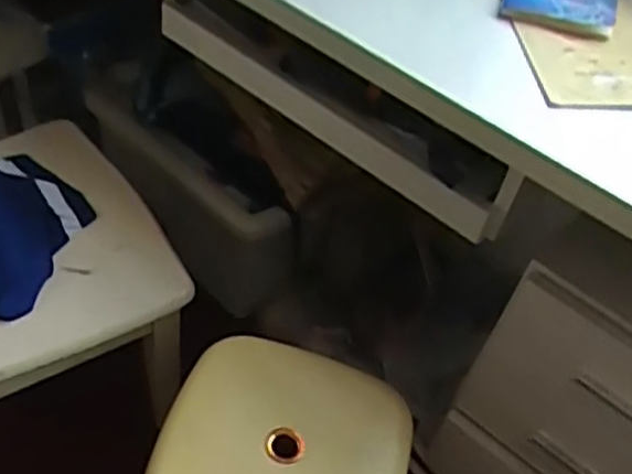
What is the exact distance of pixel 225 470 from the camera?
91.5cm

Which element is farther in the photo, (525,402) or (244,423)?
(525,402)

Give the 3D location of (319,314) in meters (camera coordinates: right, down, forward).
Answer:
(0.005, 0.157, 1.575)

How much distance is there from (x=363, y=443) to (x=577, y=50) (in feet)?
1.804

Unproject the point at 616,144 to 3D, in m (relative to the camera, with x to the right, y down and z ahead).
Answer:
(0.511, -0.155, 1.409)

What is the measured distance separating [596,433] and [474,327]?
1.403 feet

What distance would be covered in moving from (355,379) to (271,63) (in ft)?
1.540

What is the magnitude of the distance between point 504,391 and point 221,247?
57.7 centimetres

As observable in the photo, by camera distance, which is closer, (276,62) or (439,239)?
(276,62)

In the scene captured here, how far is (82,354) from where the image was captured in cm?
105.8

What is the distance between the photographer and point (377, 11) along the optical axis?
3.800 feet

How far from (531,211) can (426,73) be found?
30.5cm

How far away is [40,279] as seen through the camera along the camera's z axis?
107.9cm

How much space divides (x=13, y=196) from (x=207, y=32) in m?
0.383

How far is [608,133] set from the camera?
54.79 inches

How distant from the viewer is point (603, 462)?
3.545 ft

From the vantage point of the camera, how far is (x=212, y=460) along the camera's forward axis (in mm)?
921

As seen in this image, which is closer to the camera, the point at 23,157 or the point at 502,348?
the point at 502,348

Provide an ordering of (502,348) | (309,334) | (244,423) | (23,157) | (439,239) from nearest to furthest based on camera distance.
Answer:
1. (244,423)
2. (502,348)
3. (23,157)
4. (439,239)
5. (309,334)

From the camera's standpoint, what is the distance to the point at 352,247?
4.776ft

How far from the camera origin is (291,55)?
3.704 ft

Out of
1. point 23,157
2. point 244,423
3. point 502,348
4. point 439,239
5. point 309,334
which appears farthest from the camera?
point 309,334

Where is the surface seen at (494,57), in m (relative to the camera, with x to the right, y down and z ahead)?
(0.261, -0.263, 1.209)
